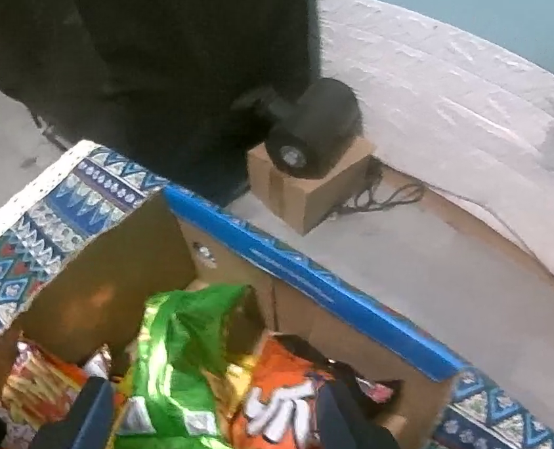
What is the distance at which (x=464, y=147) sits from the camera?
74.7 centimetres

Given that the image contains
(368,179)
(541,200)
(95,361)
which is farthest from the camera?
(368,179)

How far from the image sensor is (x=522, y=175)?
68.0cm

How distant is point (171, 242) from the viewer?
11.87 inches

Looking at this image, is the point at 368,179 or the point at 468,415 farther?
the point at 368,179

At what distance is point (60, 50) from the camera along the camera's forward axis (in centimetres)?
49.3

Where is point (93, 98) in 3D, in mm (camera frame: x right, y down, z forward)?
(-270, -202, 555)

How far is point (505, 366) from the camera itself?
646 mm

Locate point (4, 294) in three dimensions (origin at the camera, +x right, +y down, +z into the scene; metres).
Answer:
(-0.280, 0.065, 0.347)

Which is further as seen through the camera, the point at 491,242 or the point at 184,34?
the point at 491,242

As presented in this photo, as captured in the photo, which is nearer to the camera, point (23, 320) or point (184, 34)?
point (23, 320)

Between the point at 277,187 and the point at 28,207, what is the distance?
0.509 metres

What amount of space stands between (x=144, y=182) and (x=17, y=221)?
16.5cm

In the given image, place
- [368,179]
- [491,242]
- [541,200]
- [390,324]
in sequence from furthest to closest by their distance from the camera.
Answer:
[368,179] > [491,242] > [541,200] > [390,324]

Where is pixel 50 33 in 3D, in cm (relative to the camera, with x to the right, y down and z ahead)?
(-30.3, -28.8, 46.7)

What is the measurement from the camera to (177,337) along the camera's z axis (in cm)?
22.3

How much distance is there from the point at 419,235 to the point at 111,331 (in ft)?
2.317

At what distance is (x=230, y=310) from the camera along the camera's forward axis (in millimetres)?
261

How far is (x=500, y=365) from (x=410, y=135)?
0.492 metres

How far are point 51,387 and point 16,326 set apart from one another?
0.149 ft

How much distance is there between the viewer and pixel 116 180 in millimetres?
425

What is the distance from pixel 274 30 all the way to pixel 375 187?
1.365ft

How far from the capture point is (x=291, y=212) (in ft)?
2.733
